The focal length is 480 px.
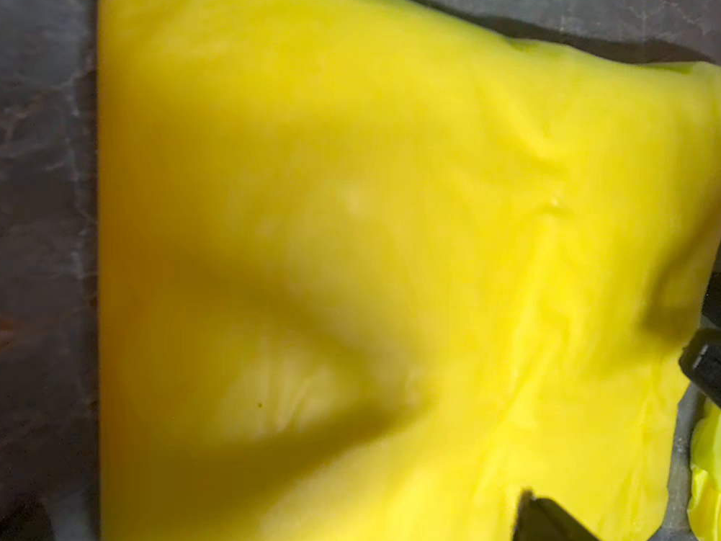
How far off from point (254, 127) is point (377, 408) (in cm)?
6.8

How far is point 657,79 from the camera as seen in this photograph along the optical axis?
0.547 feet

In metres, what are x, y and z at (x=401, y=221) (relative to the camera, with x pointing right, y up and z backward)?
(0.008, 0.011, -0.114)

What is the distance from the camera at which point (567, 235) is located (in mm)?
151

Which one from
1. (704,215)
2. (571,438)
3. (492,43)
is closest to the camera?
(492,43)

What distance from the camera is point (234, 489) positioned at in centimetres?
10.2

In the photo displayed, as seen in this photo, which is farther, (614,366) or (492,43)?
(614,366)

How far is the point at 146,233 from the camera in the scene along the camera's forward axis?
0.287ft

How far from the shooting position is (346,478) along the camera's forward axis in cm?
11.7

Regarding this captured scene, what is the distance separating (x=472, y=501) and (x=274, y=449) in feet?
0.234

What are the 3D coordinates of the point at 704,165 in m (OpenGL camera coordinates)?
(0.121, 0.036, -0.194)

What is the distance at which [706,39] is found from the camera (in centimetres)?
21.3

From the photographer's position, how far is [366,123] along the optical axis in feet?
0.340

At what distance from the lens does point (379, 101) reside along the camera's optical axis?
0.104 meters

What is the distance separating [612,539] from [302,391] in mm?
172

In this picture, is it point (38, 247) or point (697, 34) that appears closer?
point (38, 247)

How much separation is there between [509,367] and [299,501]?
0.070m

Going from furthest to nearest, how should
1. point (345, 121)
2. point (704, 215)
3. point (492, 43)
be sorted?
1. point (704, 215)
2. point (492, 43)
3. point (345, 121)

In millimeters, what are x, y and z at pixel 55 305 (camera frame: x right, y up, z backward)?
(-59, -6, -85)

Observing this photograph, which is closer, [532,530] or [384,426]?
[532,530]

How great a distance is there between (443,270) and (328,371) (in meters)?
0.037

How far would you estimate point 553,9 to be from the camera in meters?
0.155
